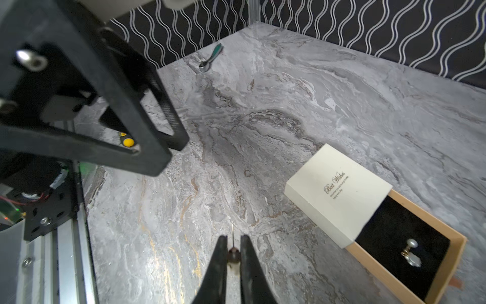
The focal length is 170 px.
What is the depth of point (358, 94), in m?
0.368
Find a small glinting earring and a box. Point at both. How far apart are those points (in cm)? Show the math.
Small glinting earring: pixel (412, 259), depth ≈ 18.0 cm
Box: pixel (368, 219), depth ≈ 19.4 cm
Difference in the image plane ≈ 4.9 cm
Depth difference = 19.4 - 18.0 = 1.4 cm
Distance = √(difference in the image plane² + depth difference²) = √(4.9² + 1.4²) = 5.1 cm
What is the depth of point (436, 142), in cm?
27.8
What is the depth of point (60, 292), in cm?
21.8
